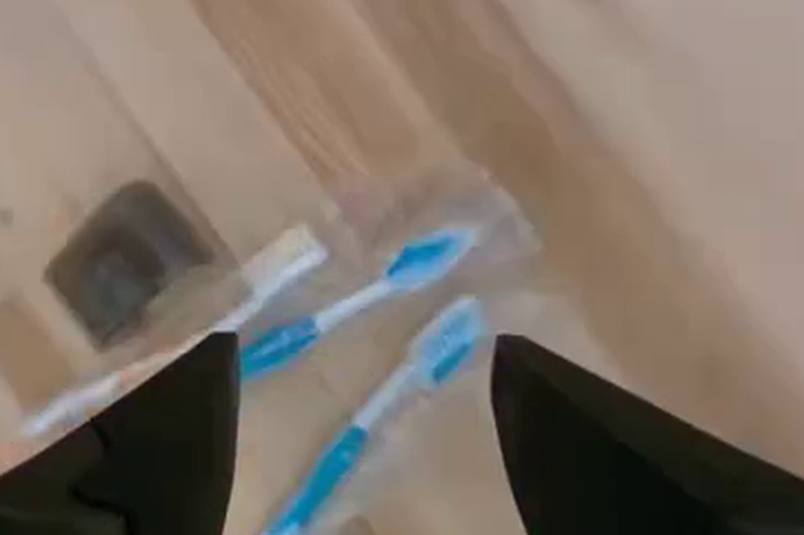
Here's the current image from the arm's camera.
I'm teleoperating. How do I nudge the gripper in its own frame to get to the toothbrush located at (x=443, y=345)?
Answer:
3.8 cm to the right, then 6.4 cm down, then 12.1 cm forward
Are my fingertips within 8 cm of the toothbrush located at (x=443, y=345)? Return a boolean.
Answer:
false
